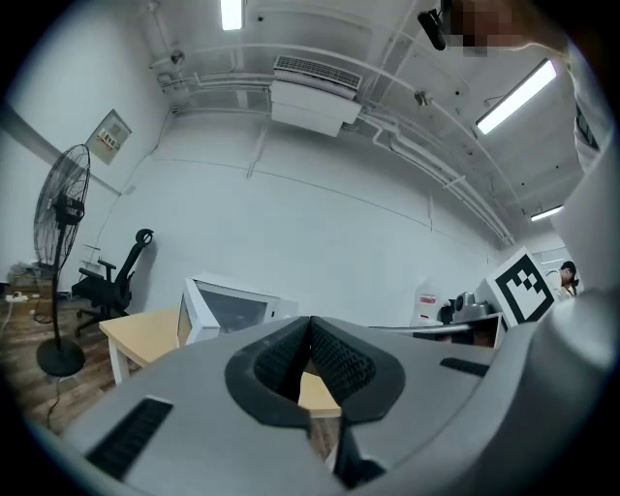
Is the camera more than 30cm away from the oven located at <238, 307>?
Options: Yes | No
Yes
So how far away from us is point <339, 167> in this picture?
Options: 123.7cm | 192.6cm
192.6cm
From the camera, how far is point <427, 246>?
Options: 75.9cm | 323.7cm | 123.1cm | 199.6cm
199.6cm
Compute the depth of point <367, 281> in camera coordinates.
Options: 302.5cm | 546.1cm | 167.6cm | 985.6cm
167.6cm
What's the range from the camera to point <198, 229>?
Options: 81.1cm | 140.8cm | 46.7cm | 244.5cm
140.8cm
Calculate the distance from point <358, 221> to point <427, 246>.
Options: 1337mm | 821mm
1337mm
